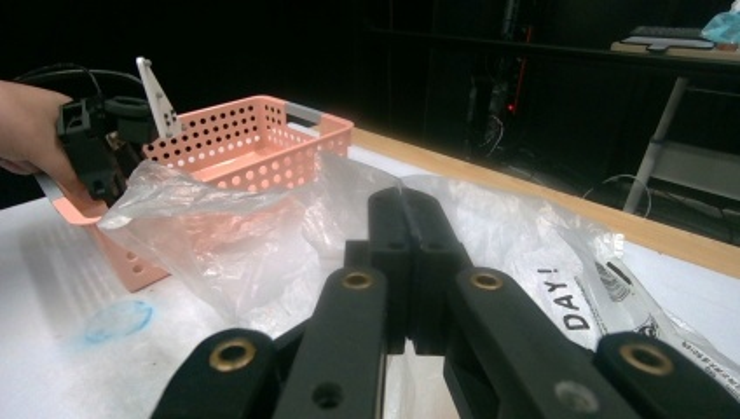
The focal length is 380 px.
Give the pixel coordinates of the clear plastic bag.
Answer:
[227,229]

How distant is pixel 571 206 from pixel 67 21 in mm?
1007

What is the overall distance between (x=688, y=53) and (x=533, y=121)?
937 mm

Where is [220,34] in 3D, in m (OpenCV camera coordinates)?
(-0.420, -0.495, 1.066)

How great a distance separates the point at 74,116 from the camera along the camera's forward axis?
1.058 ft

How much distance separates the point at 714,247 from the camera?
0.387 meters

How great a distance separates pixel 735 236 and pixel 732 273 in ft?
5.018

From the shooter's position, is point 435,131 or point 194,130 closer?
point 194,130

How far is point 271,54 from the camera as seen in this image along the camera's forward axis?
1229 millimetres

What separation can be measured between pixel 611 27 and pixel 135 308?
194.6cm

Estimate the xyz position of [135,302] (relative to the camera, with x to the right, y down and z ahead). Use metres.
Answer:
(-0.199, 0.080, 0.320)

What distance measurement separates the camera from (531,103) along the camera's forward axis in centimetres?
182.9

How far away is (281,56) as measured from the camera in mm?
1259

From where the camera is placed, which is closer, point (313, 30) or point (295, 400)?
point (295, 400)

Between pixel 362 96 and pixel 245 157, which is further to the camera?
pixel 362 96

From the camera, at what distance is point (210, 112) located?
1.703 ft

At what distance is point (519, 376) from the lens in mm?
49

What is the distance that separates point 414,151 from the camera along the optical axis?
0.614 meters
